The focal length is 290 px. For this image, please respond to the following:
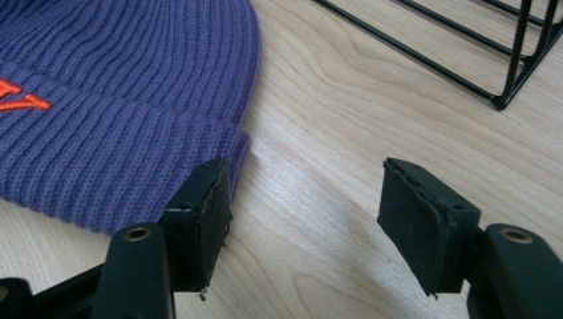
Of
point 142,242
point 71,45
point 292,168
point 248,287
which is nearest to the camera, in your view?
point 142,242

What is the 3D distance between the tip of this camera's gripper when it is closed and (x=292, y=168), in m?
0.032

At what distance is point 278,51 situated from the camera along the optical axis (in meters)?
0.173

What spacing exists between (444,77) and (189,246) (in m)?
0.158

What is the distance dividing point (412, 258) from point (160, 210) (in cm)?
9.1

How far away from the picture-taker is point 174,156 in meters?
0.123

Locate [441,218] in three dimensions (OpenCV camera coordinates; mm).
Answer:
(39, 14, 70)

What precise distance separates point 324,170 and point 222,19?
11.0 centimetres

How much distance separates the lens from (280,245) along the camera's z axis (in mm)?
130

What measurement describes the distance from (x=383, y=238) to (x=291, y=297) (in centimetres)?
4.8

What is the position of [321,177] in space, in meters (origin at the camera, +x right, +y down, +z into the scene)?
(0.020, 0.008, 0.141)

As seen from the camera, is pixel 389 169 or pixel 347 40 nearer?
pixel 389 169

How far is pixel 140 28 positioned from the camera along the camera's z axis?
175mm

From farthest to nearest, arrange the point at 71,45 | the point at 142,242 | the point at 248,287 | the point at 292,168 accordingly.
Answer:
the point at 71,45 → the point at 292,168 → the point at 248,287 → the point at 142,242

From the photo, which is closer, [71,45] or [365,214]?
[365,214]

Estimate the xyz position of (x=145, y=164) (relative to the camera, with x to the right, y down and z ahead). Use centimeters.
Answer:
(-5.7, 0.2, 12.2)

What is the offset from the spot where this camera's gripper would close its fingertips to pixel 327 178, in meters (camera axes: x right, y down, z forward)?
(0.014, 0.001, 0.028)

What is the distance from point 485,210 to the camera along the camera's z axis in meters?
0.130

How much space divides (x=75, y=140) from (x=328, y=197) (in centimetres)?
11.8

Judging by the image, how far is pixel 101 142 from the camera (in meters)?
0.127

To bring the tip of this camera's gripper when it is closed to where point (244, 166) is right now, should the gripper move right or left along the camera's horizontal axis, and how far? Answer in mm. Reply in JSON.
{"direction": "left", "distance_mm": 27}

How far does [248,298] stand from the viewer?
0.122 meters

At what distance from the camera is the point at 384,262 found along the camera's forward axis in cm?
12.5

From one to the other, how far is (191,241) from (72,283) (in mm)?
26

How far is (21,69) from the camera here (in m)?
0.149

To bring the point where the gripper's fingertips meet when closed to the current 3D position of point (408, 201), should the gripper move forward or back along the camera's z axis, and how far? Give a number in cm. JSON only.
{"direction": "back", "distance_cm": 2.9}

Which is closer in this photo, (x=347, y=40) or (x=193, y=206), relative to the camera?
(x=193, y=206)
